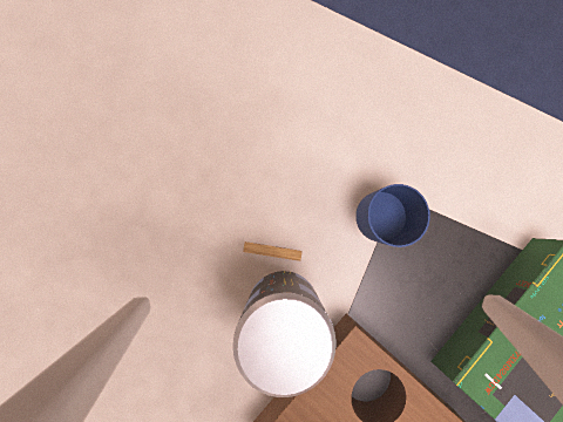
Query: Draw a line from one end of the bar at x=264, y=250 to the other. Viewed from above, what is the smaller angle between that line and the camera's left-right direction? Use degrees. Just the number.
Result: 10
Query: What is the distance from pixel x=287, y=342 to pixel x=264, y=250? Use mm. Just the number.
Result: 119
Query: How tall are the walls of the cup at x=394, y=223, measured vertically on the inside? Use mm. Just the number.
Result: 48
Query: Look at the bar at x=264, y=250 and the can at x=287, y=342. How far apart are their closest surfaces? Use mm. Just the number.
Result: 13
